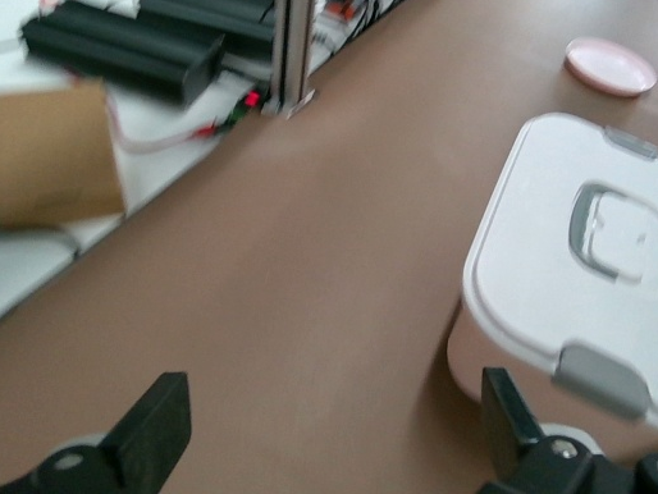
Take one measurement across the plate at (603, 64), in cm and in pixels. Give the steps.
Physical span ~ 18.9 cm
Edge pixels: (566, 53), (655, 82)
Span in pixels = sqrt((655 - 566)**2 + (82 - 53)**2) = 94 px
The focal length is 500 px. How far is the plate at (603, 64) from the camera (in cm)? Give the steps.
Depth = focal length * physical span / span in pixels = 500 * 18.9 / 94 = 100.5 cm
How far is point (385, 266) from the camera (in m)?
0.57
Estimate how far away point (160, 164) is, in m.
0.61
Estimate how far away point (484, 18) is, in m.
1.09
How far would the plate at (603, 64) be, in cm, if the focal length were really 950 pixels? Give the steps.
Depth = focal length * physical span / span in pixels = 950 * 18.9 / 94 = 191.0 cm
